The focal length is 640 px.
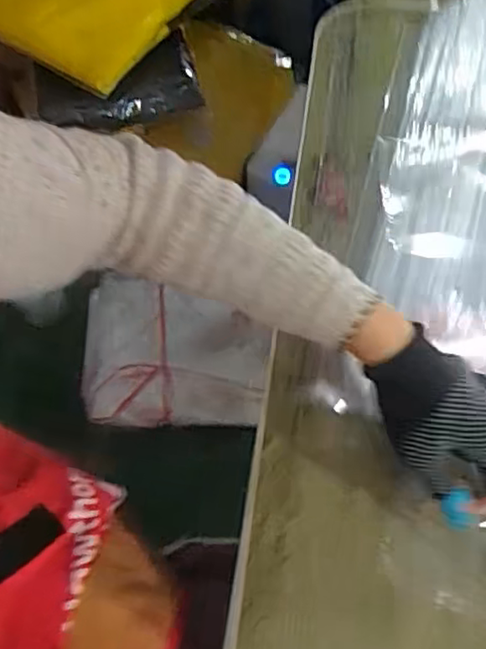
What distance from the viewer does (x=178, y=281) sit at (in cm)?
43.7

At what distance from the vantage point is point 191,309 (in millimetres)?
951

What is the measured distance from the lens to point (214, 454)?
920 millimetres

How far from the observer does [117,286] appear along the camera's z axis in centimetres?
98.2

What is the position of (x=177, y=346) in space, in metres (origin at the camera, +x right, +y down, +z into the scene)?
(-0.098, 0.032, 0.959)

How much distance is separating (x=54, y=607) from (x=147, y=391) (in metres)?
0.488

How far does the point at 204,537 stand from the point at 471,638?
17.22 inches

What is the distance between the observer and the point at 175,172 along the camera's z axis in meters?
0.414

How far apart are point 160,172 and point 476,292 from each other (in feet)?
0.968

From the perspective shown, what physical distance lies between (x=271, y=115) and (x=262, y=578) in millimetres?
806

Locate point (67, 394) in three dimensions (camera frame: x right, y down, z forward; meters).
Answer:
(-0.264, 0.105, 0.981)

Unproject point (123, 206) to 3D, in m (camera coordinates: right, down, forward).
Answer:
(-0.074, -0.073, 0.395)

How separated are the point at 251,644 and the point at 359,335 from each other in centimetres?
22.1

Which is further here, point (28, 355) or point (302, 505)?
point (28, 355)

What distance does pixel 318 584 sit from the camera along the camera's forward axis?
0.450m

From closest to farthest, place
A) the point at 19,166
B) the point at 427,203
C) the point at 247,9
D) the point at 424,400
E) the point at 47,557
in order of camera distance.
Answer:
1. the point at 19,166
2. the point at 424,400
3. the point at 47,557
4. the point at 427,203
5. the point at 247,9

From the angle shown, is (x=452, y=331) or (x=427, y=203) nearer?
(x=452, y=331)

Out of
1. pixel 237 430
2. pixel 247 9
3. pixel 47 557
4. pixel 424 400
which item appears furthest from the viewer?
pixel 247 9

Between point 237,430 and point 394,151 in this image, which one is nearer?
point 394,151

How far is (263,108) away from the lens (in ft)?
3.471

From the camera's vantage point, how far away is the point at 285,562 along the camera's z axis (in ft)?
1.485

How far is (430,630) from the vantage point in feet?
1.425

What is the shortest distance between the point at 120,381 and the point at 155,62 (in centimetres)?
44.7
